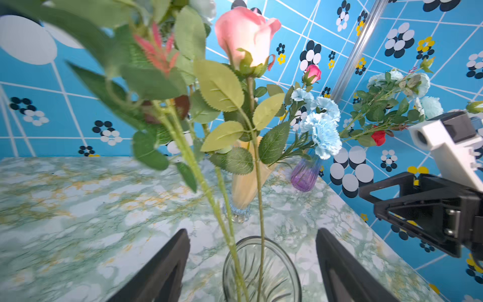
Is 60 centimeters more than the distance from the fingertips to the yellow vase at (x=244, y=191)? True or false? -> true
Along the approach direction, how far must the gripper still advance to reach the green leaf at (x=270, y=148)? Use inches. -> around 4.6 inches
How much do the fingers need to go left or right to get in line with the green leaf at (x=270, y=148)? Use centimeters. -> 2.6 centimeters to the right
